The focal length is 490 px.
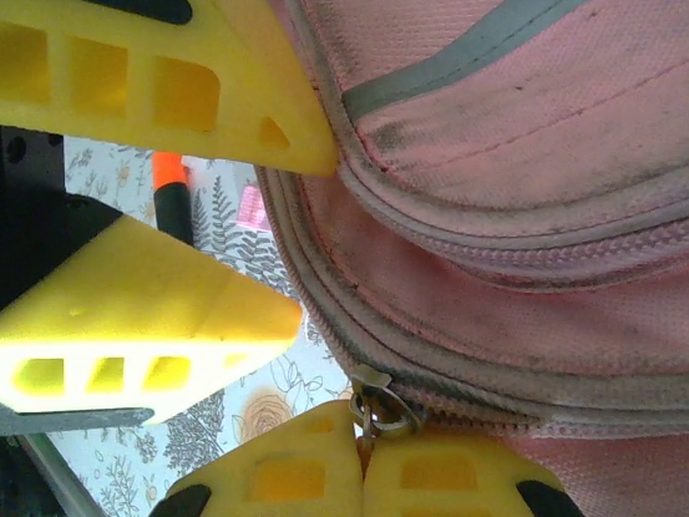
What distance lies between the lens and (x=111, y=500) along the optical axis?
32.3cm

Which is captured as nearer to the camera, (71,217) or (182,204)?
(71,217)

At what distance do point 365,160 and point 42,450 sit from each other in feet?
1.341

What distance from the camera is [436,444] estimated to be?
0.074 m

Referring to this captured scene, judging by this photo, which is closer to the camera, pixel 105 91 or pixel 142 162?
pixel 105 91

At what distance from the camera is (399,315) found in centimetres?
8.5

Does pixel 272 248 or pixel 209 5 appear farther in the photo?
pixel 272 248

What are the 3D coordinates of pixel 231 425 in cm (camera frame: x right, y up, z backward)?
(-6.3, -9.3, -27.6)

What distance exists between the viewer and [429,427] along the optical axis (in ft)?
0.260

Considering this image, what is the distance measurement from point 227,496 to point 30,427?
0.065 metres

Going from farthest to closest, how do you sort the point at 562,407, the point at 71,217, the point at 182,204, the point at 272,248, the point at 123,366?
1. the point at 182,204
2. the point at 272,248
3. the point at 71,217
4. the point at 123,366
5. the point at 562,407

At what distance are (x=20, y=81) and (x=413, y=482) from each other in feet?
0.266

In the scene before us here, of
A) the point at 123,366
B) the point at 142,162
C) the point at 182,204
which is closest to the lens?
the point at 123,366

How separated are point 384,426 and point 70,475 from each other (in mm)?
367

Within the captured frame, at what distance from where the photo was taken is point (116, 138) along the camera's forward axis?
0.077 m

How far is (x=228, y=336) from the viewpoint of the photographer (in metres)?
0.102

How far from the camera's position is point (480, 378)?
73mm

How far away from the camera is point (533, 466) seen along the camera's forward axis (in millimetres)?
66

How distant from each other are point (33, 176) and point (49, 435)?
0.336m

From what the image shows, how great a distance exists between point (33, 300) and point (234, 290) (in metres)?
0.041

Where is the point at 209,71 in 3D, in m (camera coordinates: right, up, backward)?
(-0.021, 0.030, -0.077)

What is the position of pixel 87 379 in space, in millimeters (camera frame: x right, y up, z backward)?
(-52, -25, -100)

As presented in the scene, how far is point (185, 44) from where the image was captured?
71mm
